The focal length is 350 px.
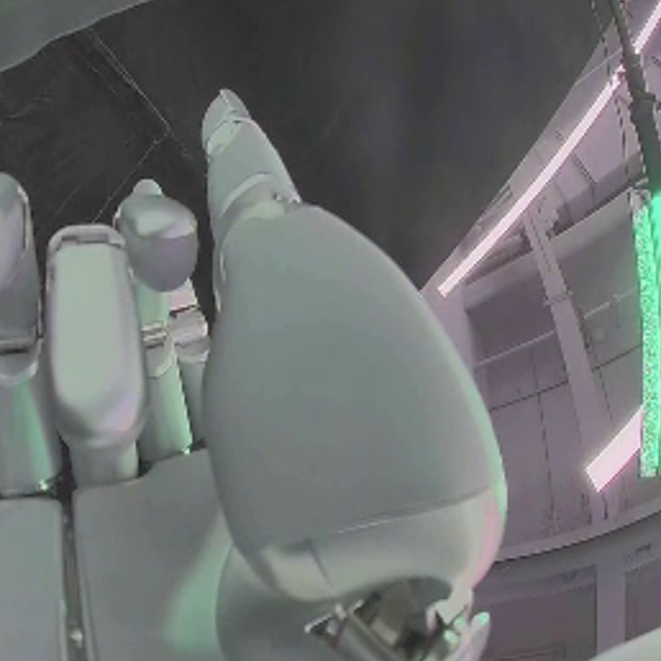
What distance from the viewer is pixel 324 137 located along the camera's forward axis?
1.058 metres

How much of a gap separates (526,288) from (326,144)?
8.094ft

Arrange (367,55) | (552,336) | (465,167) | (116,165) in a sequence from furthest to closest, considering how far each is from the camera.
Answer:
(552,336), (465,167), (367,55), (116,165)

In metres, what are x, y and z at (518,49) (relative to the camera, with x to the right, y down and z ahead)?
(0.697, -0.714, 0.953)

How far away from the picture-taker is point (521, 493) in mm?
2512

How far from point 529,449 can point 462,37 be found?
100.02 inches

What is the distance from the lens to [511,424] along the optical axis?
275.7 centimetres

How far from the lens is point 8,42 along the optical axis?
15.1 centimetres

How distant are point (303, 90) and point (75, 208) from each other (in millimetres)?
727

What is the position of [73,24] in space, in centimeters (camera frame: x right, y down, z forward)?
(-25.3, -24.2, 21.8)

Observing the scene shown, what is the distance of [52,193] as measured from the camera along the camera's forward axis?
1.879ft

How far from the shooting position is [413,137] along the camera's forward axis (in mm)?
1095

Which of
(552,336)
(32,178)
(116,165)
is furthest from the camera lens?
(552,336)

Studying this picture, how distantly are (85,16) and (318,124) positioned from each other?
0.876 metres

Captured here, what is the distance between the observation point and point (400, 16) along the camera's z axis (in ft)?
2.813

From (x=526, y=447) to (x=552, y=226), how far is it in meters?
1.469

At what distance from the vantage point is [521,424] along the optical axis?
270.1 cm

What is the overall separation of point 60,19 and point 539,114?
4.781 ft

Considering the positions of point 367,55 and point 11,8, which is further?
point 367,55

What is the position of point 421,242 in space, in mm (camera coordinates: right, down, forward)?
(371, -271, 1362)

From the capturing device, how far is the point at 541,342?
2693 mm

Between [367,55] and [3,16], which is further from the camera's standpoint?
[367,55]

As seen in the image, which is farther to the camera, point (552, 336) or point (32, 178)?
point (552, 336)
